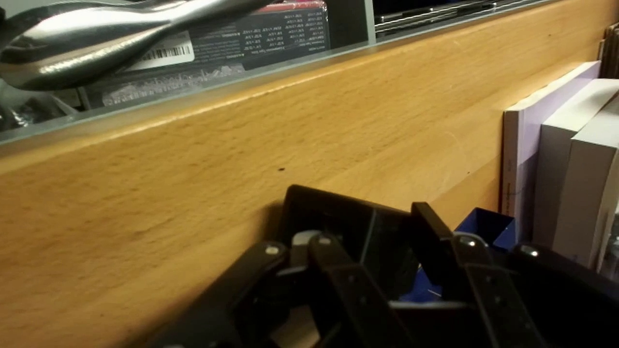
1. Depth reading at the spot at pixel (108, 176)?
0.124 m
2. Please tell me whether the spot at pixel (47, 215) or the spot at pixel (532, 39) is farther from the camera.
the spot at pixel (532, 39)
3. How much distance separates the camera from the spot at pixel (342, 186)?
0.205 m
